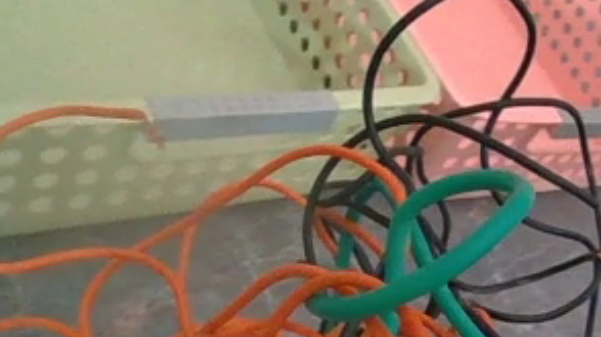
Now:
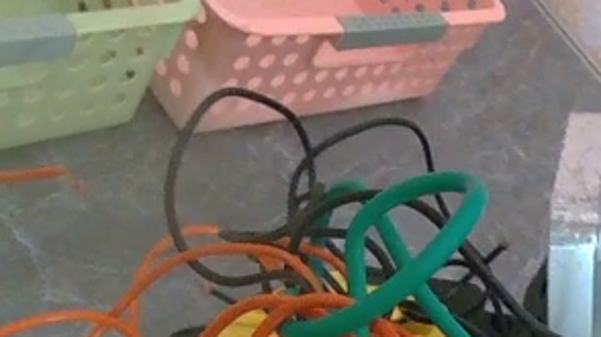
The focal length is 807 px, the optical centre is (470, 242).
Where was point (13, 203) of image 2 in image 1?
[255, 251]
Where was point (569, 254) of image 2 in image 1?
moved
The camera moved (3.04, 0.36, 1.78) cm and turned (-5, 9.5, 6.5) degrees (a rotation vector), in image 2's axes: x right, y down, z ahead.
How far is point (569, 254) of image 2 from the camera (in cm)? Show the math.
Match in image 1: it moved, so can't triangulate
Depth ≈ 14.7 cm
